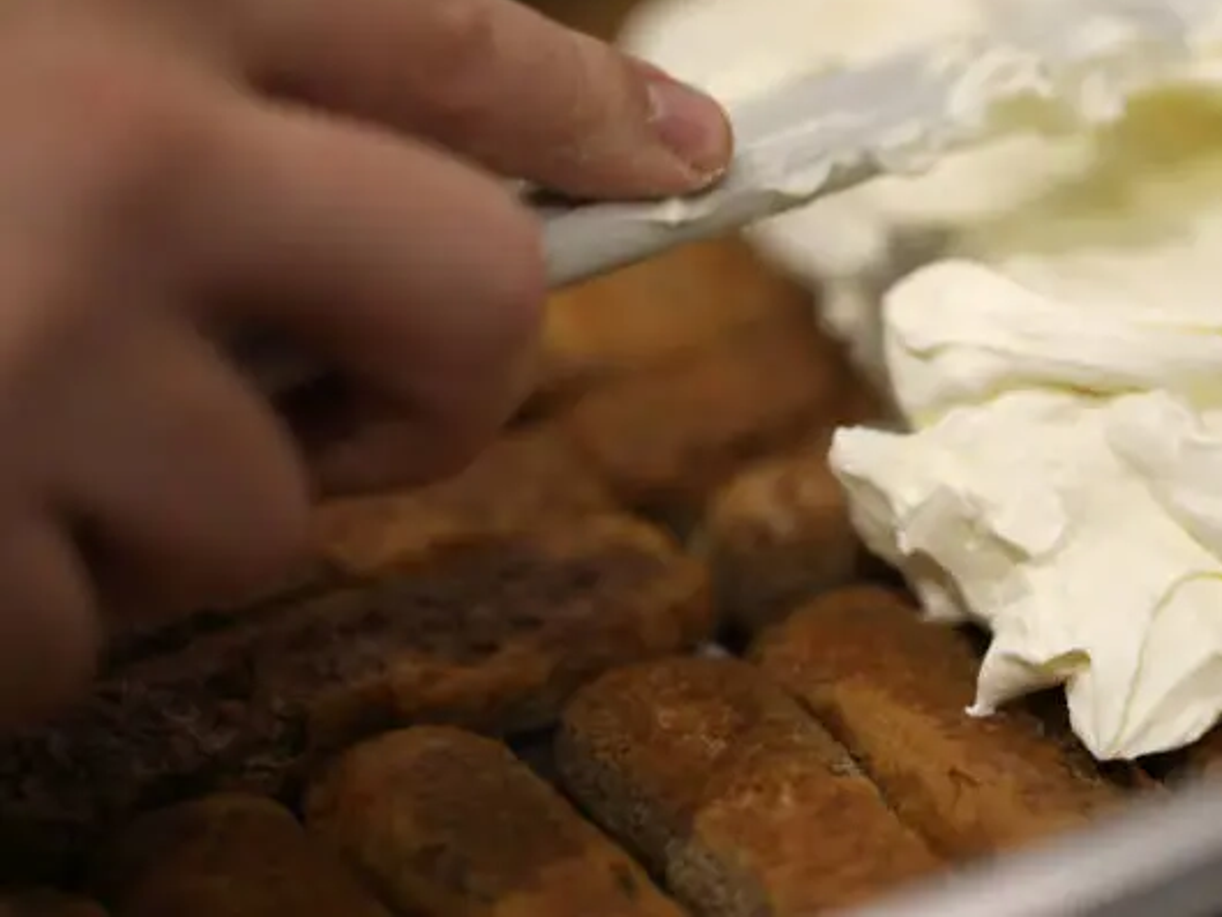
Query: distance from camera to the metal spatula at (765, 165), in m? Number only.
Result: 0.482
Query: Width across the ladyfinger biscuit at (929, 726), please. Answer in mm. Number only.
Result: 24
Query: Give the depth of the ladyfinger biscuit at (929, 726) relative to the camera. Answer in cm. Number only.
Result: 45.2
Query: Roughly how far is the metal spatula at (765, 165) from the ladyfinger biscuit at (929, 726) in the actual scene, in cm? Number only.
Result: 9.4
